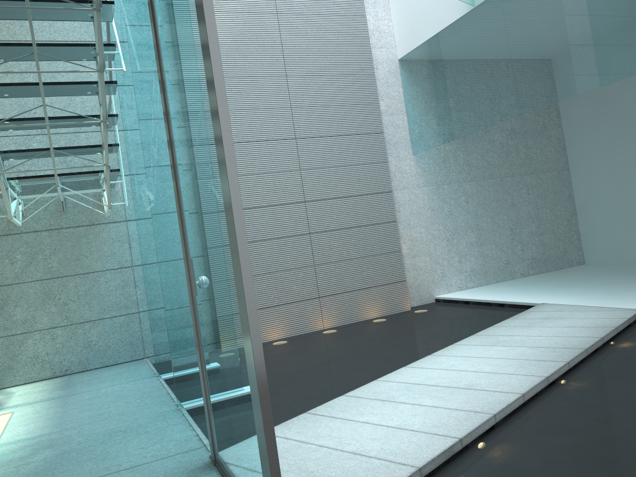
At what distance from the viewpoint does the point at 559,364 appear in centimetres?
279

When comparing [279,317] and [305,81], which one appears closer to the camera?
[279,317]

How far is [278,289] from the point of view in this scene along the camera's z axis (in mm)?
5136

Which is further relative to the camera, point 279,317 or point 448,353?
point 279,317

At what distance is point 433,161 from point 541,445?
4.45 metres

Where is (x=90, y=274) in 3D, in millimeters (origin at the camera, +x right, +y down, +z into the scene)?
(-1931, 471, 4682)

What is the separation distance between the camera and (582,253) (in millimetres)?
6934

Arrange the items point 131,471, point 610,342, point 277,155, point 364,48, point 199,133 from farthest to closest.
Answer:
point 364,48 → point 277,155 → point 610,342 → point 131,471 → point 199,133

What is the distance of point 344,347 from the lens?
4.30m

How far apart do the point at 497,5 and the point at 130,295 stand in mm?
4016

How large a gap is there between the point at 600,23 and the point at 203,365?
11.5ft

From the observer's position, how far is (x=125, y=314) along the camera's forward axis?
188 inches

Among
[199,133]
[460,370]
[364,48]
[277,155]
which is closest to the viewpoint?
[199,133]

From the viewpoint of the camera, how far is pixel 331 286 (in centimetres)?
535

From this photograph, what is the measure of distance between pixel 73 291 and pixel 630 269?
18.0ft

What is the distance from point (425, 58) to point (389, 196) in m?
1.46

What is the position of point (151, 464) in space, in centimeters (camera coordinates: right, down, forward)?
(-68, 100, 224)

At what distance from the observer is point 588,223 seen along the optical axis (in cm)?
682

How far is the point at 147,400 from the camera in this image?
3.30 metres

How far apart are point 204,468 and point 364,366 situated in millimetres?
1662

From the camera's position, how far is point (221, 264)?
5.42 ft

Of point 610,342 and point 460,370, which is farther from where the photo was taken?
point 610,342

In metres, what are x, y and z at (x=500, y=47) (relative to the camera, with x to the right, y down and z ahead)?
(1.56, -1.46, 4.69)
